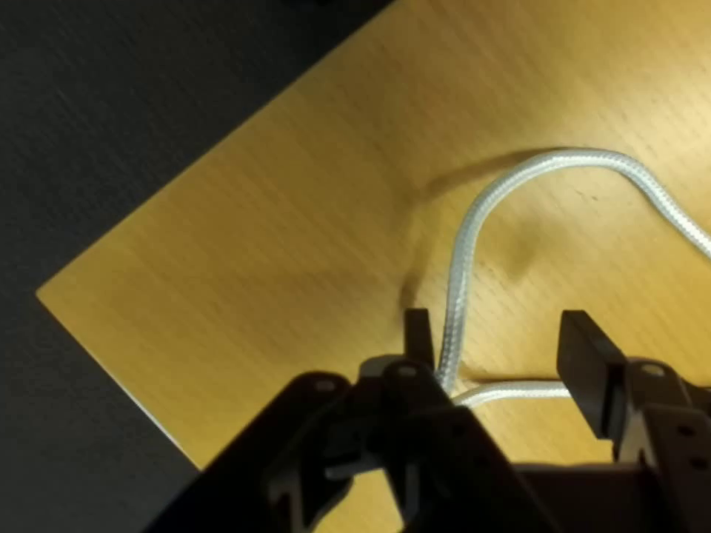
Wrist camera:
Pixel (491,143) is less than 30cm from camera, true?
yes
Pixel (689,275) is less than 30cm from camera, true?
yes
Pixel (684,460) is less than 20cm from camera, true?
yes
